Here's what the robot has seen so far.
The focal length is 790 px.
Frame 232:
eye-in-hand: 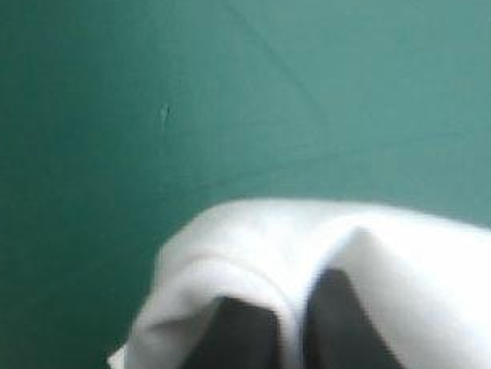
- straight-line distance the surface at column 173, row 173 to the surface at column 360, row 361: 145 millimetres.
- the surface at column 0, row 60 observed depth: 233 millimetres.
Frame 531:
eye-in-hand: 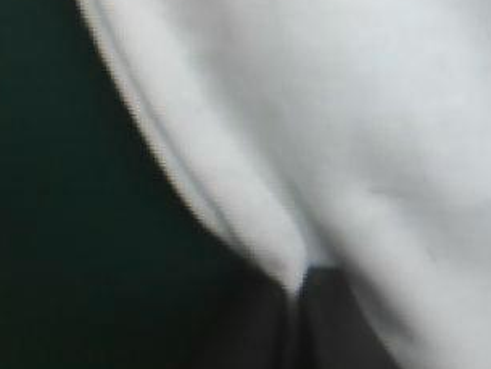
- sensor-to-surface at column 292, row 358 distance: 114 millimetres.
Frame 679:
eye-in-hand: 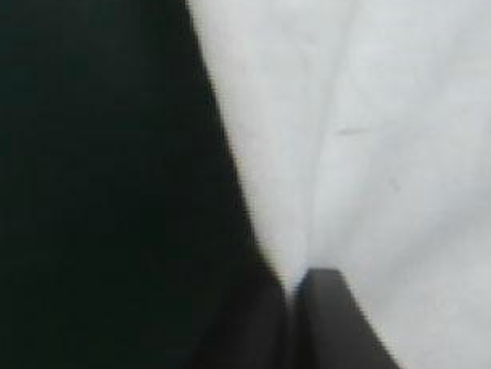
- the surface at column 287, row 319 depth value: 107 millimetres.
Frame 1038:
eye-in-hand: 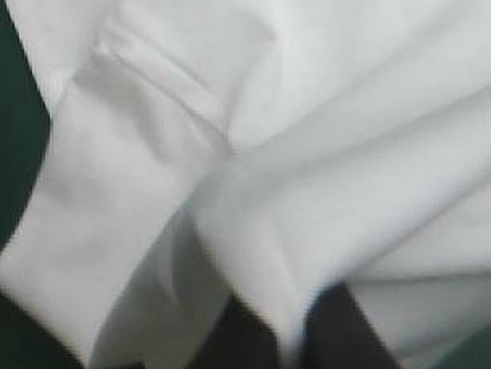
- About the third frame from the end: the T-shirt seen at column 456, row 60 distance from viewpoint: 104 millimetres.
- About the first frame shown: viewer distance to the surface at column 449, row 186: 228 millimetres.
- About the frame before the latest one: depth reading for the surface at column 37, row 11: 170 millimetres.
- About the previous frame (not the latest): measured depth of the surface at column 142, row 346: 191 millimetres.
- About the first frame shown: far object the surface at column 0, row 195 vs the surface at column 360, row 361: The surface at column 0, row 195.
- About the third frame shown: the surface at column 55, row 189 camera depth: 179 millimetres.
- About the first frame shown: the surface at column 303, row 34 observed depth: 233 millimetres.
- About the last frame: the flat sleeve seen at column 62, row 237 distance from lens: 258 millimetres.
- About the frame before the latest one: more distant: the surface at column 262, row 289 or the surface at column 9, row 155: The surface at column 9, row 155.
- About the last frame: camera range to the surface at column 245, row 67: 270 millimetres.
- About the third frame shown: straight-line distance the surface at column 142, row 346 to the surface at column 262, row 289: 89 millimetres.
